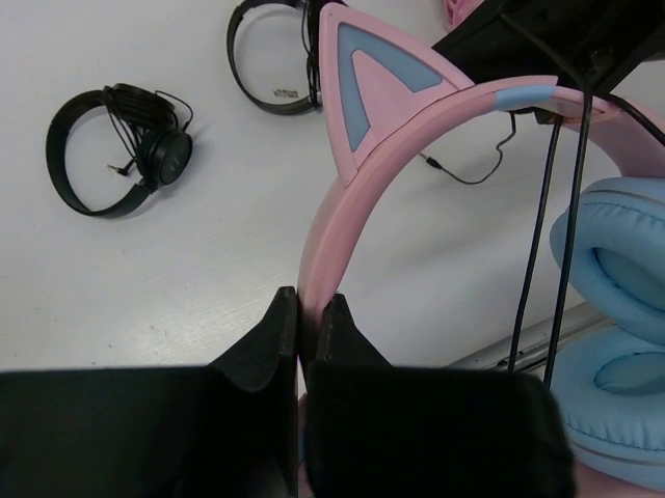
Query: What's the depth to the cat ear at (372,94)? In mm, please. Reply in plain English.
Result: The distance between the lens and the cat ear at (372,94) is 119 millimeters.
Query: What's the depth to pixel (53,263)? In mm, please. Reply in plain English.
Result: The distance between the lens and pixel (53,263) is 477 millimeters.
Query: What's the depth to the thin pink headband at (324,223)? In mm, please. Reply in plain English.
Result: The distance between the lens and the thin pink headband at (324,223) is 124 millimeters.
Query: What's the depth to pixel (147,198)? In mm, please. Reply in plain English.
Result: The distance between the lens and pixel (147,198) is 492 millimeters.
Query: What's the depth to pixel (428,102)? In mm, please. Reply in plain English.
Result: The distance between the lens and pixel (428,102) is 119 millimeters.
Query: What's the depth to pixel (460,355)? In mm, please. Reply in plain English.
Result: The distance between the lens and pixel (460,355) is 470 millimeters.
